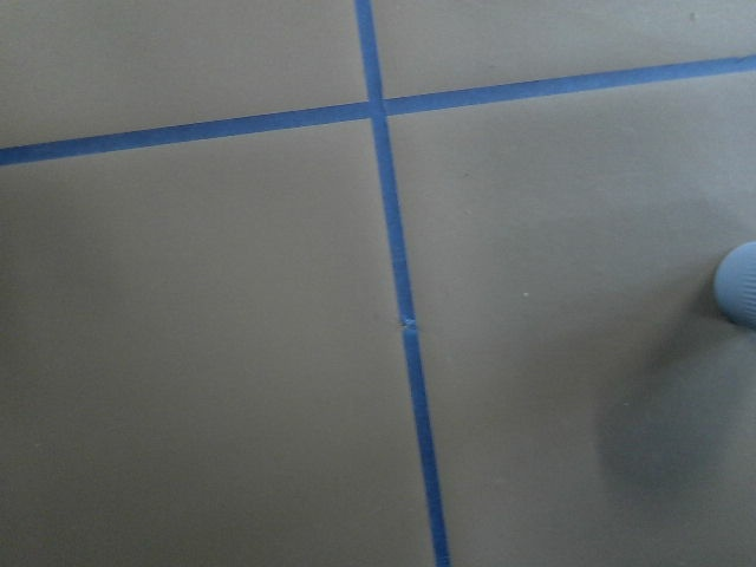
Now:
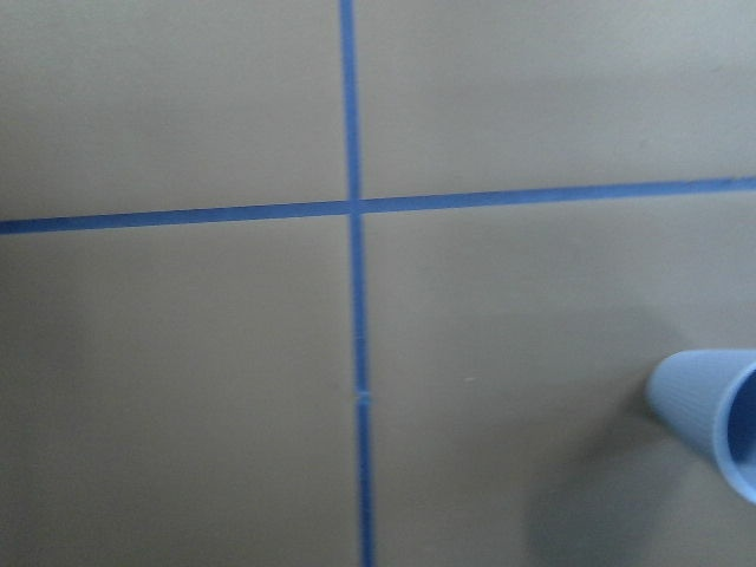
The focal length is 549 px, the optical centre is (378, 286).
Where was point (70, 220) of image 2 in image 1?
[111, 142]
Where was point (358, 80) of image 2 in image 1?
out of view
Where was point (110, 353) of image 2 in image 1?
[178, 293]
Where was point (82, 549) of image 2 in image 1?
[173, 510]
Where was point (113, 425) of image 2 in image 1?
[192, 373]
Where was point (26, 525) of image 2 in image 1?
[108, 490]
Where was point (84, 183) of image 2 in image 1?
[122, 97]
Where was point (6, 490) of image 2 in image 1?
[80, 455]
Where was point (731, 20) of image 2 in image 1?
out of view
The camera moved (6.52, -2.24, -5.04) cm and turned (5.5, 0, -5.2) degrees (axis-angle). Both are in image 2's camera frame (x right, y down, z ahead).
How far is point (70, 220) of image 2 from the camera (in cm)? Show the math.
Match in image 1: (111, 142)
Lens distortion: small
With the camera's turn undone = (111, 142) rotated by (-5.5, 0, 5.2) degrees = (128, 174)
Disparity in x = 128 - 70 = 58 px
Pixels from centre = 128 - 378 = -250 px
Depth = (focal length · move right - pixels from centre · move ahead) / disparity = (549 · 6.52 - (-250) · (-5.04)) / 58 = (3579.48 - 1260) / 58 = 2319.48 / 58 = 40.0 cm
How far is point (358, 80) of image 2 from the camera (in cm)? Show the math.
Match in image 1: out of view, so can't triangulate
Depth ≈ 39.2 cm
